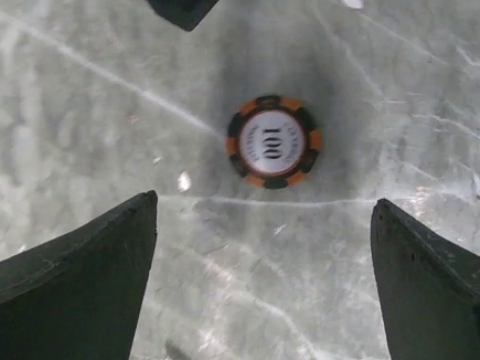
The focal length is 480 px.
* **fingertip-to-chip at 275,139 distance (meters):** 0.060
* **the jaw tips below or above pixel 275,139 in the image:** below
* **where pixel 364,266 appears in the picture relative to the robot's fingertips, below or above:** below
